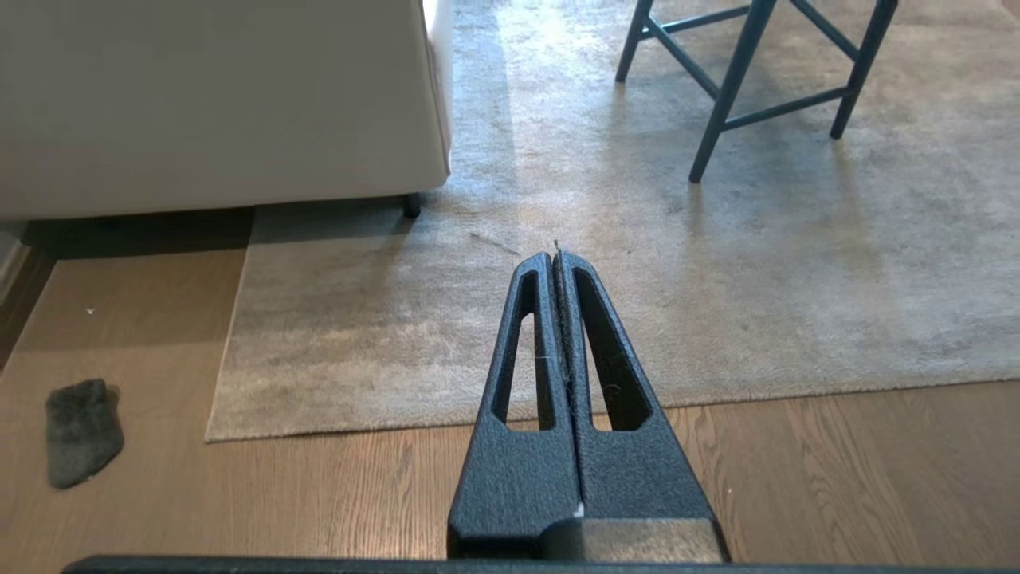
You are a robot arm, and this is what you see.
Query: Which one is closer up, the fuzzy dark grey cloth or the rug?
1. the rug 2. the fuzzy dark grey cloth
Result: 2
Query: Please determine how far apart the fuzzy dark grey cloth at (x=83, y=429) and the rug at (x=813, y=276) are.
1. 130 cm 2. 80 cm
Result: 1
